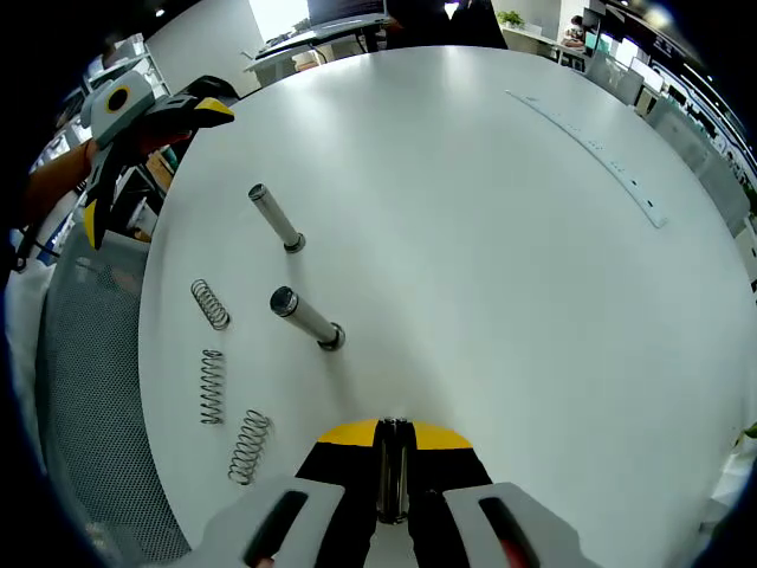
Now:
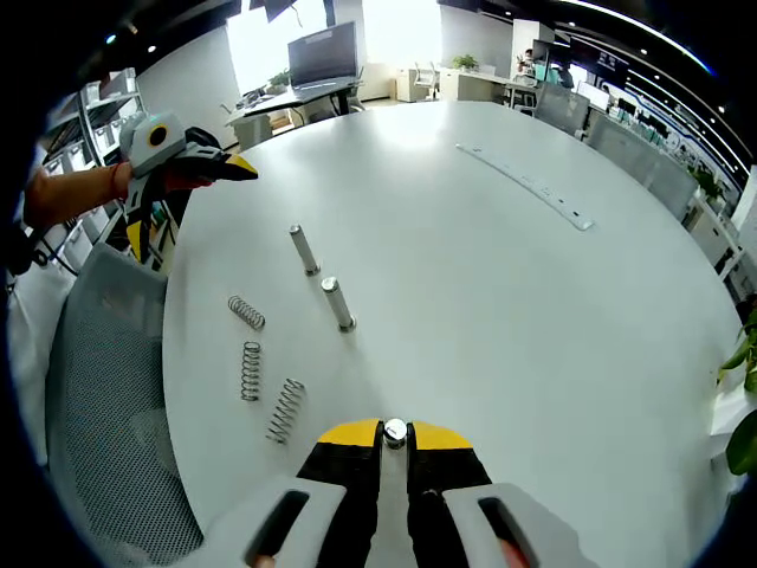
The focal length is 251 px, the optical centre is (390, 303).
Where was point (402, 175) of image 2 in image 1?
[436, 117]
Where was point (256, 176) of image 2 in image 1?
[233, 119]
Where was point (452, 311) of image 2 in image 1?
[489, 334]
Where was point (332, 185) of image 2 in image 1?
[343, 126]
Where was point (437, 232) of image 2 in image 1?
[479, 199]
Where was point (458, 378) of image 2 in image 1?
[478, 440]
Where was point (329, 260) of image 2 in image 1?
[319, 231]
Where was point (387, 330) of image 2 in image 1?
[387, 354]
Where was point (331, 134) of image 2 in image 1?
[353, 71]
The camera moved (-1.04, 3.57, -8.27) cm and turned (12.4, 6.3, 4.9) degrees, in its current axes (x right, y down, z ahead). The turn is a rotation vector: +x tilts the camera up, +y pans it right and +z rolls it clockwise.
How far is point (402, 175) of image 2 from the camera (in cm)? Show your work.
Match in image 1: (436, 117)
Lens distortion: too large to triangulate
Estimated depth ≈ 35.6 cm
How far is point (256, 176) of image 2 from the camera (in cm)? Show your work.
Match in image 1: (233, 119)
Lens distortion: too large to triangulate
Estimated depth ≈ 24.0 cm
